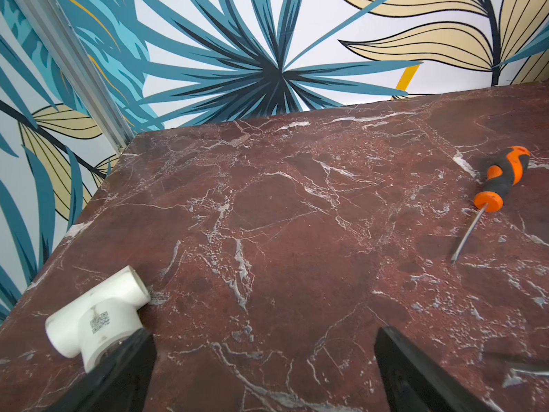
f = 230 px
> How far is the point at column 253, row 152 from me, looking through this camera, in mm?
331 millimeters
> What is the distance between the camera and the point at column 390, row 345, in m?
0.086 meters
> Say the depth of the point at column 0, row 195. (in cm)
25.8 centimeters
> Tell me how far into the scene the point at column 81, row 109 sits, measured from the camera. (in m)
0.376 meters
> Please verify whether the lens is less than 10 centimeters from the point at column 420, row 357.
yes
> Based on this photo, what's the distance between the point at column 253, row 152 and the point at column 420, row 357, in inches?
11.5 inches
